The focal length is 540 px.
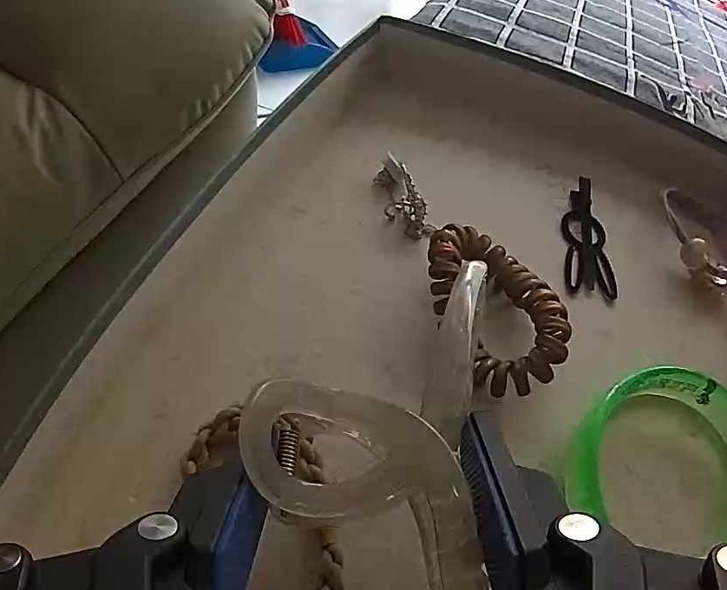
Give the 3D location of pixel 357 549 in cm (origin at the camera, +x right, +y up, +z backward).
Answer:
(-0.2, -6.7, -13.0)

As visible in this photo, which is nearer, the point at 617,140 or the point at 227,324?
the point at 227,324

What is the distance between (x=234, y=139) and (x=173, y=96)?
0.102 m

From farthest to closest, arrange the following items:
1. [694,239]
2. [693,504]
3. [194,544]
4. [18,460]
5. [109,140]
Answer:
[109,140] → [694,239] → [693,504] → [18,460] → [194,544]

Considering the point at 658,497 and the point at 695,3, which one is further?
the point at 695,3

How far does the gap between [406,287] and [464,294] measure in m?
0.043

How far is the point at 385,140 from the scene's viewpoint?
0.729 feet

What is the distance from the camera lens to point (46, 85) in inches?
14.73

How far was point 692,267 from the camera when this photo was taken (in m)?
0.188

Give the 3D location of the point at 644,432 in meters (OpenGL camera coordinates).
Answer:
(0.091, -0.045, -0.153)

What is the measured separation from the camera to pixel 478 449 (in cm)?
10.4

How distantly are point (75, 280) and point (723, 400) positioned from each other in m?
0.463

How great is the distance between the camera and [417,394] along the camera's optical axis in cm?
15.7

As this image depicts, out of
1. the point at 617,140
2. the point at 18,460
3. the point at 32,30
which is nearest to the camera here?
the point at 18,460

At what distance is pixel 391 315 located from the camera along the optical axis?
0.566 feet

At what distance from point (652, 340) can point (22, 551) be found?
19.6 cm

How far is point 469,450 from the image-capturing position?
0.350 feet

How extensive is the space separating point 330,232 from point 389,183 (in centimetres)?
3.5

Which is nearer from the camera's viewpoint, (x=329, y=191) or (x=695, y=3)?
(x=329, y=191)

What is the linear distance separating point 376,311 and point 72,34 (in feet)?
1.401

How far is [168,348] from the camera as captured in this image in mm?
153

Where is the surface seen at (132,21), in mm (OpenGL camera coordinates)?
(-207, 243, -401)

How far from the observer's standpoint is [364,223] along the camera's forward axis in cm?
19.5
